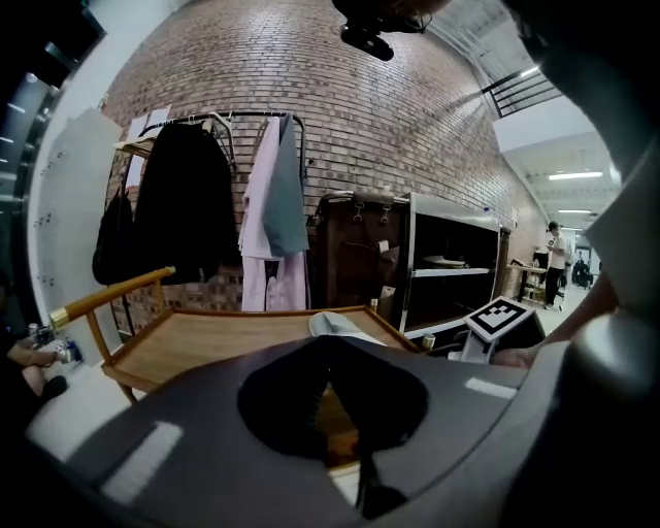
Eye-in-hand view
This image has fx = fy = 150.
depth at the spot at (382, 215)	21.1 inches.
the spot at (236, 309) depth value	34.1 inches.
Euclidean the spot at (248, 284)–the spot at (382, 215)	22.1 inches.
